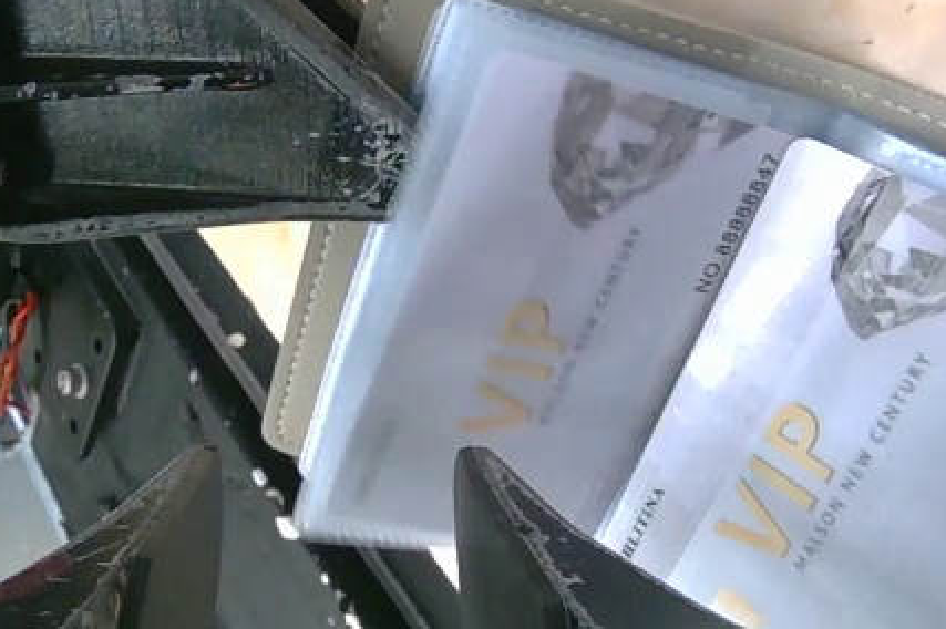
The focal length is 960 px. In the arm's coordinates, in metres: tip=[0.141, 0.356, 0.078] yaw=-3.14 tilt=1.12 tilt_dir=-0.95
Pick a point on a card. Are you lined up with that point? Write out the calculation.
Card: at (920, 359)
Going straight down, the gripper lands at: (594, 429)
Gap right in the image ≈ 0.065 m
Gap up in the image ≈ 0.018 m
Image right, in the arm's axes = (cos(yaw), sin(yaw)) = (cos(-3.14), sin(-3.14)) = (-1.000, -0.002)
Image up, in the arm's axes = (-sin(yaw), cos(yaw)) = (0.002, -1.000)
Move = gap right * image right + gap up * image up = 0.065 * (-1.000, -0.002) + 0.018 * (0.002, -1.000) = (-0.065, -0.018) m
Target = tip + move = (0.141, 0.356) + (-0.065, -0.018) = (0.076, 0.338) m
Distance to move = sqrt((-0.065)^2 + (-0.018)^2) = 0.067 m
Lined up (within 0.02 m)? 0.067 >= 0.02, so no
